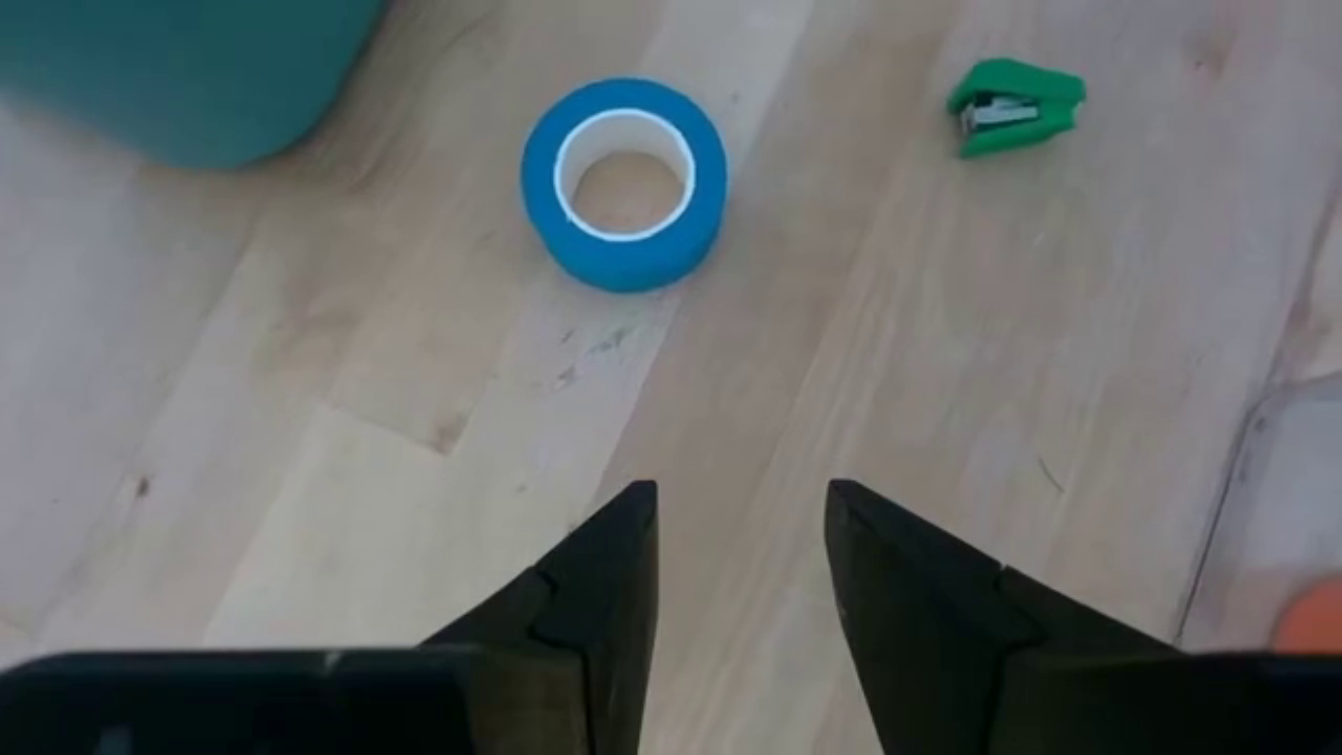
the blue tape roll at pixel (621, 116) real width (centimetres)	6.1
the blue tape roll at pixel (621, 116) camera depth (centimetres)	20.8
